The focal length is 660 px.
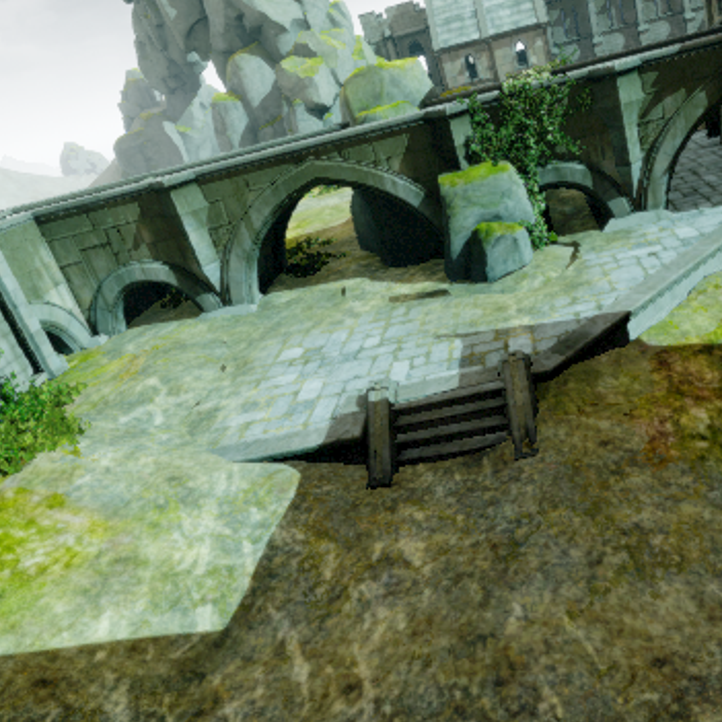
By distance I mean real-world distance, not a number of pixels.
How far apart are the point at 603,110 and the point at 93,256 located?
58.1 ft

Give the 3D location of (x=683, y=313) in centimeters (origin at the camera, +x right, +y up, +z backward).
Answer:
(809, 118, -1530)

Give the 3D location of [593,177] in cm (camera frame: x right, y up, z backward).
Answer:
(736, 581, -1942)

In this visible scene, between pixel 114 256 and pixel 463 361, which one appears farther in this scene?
pixel 114 256

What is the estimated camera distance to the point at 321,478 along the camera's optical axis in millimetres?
13791

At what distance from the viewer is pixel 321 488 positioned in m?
13.6

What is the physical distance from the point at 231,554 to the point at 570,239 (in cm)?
1388

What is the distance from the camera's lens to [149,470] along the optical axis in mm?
14773

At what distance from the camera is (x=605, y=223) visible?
792 inches

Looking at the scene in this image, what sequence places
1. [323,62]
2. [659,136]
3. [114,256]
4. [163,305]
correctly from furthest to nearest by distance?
[323,62]
[163,305]
[114,256]
[659,136]

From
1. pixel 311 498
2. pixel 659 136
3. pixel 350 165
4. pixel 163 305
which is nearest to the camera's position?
pixel 311 498

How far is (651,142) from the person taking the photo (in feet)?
61.3

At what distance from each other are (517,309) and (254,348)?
801 cm

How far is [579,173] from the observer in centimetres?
1945

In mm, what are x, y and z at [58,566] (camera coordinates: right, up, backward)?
(-4834, -3312, -12435)

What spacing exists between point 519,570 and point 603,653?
5.77ft

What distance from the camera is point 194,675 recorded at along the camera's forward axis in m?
10.8

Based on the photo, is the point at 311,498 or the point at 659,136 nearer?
the point at 311,498

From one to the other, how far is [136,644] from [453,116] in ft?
50.6

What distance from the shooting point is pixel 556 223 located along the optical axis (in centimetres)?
2228

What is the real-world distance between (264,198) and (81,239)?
6.66 m

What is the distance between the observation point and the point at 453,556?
11041mm
